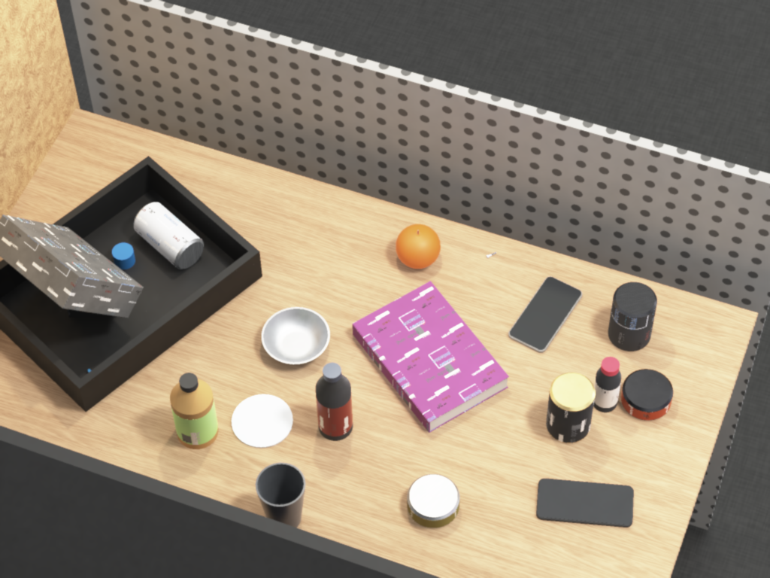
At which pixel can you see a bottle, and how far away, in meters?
(334,403), 3.048 meters

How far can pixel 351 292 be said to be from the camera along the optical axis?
331.7 centimetres

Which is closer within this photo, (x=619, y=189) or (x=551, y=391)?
(x=551, y=391)

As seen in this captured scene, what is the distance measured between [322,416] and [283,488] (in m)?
0.137

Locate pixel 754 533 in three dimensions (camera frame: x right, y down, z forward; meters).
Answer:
(0.799, 0.527, 4.083)

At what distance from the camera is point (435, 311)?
10.663 ft

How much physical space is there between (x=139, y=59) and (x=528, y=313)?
0.881 m

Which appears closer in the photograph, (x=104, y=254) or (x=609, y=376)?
(x=609, y=376)

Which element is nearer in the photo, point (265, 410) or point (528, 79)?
point (265, 410)

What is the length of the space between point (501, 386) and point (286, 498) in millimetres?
415

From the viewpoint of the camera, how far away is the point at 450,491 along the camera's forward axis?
3.046 m

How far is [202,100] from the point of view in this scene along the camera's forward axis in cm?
354.2

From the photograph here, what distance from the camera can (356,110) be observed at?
3390 millimetres

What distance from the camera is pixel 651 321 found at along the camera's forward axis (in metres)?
3.185

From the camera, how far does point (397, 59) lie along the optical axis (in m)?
4.882

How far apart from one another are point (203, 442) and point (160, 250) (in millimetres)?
391

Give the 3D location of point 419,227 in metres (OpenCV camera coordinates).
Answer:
(0.061, -0.107, 3.308)

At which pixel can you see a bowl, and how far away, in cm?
(295, 336), 326.1 cm

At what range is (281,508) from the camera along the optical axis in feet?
9.703
